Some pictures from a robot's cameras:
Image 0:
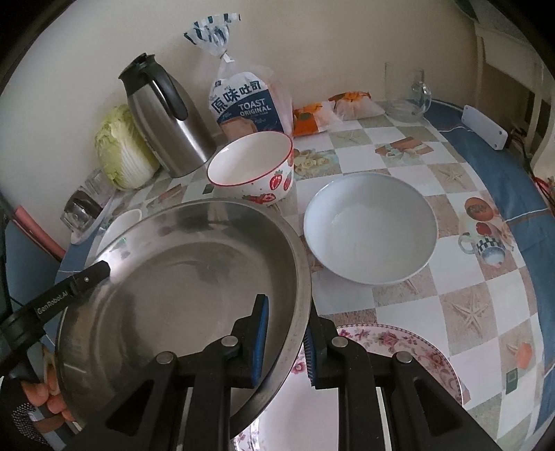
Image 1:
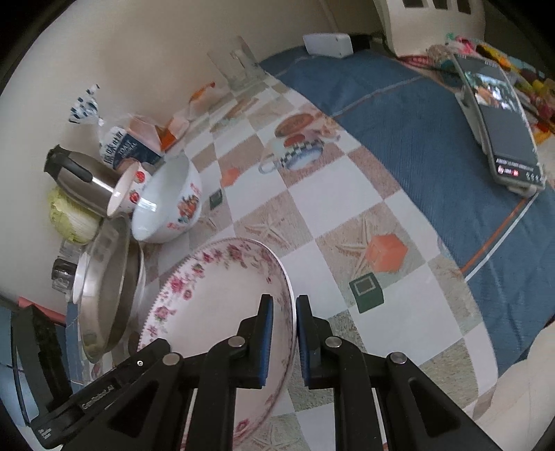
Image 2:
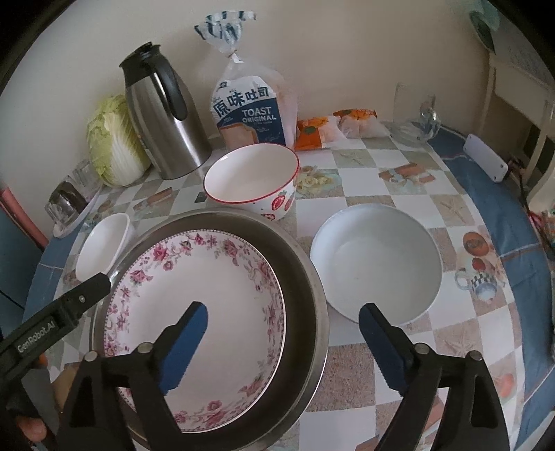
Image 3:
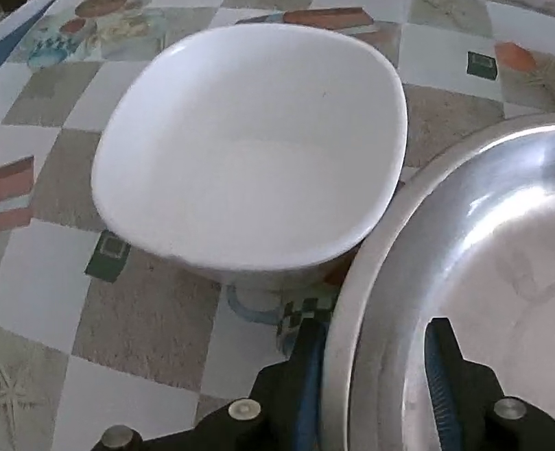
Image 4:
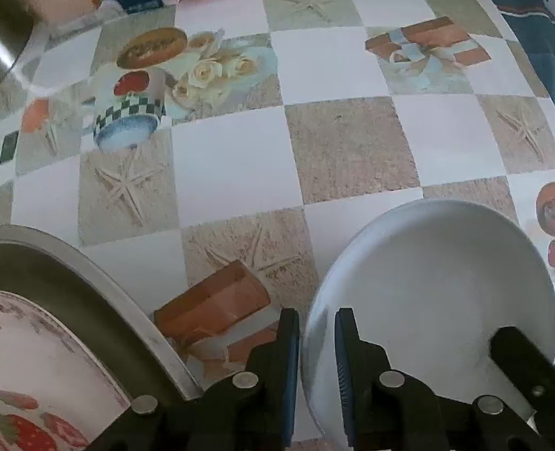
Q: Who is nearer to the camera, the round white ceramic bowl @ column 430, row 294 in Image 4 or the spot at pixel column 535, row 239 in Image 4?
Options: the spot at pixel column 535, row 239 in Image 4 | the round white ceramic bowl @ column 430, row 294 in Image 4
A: the round white ceramic bowl @ column 430, row 294 in Image 4
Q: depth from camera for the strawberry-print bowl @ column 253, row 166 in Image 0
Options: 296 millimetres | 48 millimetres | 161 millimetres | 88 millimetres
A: 296 millimetres
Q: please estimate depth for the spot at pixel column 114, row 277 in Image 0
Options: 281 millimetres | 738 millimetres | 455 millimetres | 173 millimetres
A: 173 millimetres
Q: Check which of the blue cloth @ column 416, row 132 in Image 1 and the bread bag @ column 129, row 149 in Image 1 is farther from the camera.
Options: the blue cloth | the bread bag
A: the bread bag
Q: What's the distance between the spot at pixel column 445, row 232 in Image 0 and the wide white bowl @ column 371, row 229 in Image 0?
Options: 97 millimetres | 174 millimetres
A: 97 millimetres
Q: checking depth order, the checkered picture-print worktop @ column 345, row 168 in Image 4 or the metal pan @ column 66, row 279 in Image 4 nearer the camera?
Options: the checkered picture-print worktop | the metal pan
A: the metal pan
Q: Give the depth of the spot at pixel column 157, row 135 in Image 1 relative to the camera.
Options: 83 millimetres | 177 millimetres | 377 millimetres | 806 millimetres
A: 377 millimetres
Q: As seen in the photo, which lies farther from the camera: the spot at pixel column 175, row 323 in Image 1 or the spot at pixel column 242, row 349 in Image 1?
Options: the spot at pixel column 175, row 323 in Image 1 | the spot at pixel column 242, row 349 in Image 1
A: the spot at pixel column 175, row 323 in Image 1
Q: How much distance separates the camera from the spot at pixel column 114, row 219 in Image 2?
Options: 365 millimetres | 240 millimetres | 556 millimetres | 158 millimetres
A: 240 millimetres
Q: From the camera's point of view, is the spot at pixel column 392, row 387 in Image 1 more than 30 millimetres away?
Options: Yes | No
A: Yes
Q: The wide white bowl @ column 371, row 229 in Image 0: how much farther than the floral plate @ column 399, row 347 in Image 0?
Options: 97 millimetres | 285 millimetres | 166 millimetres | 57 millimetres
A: 57 millimetres
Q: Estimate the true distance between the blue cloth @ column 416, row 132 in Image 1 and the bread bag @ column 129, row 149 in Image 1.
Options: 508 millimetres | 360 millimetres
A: 508 millimetres
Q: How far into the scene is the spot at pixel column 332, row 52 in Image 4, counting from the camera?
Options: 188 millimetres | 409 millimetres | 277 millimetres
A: 188 millimetres
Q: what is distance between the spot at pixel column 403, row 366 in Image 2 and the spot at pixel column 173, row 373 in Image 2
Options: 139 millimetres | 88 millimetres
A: 88 millimetres
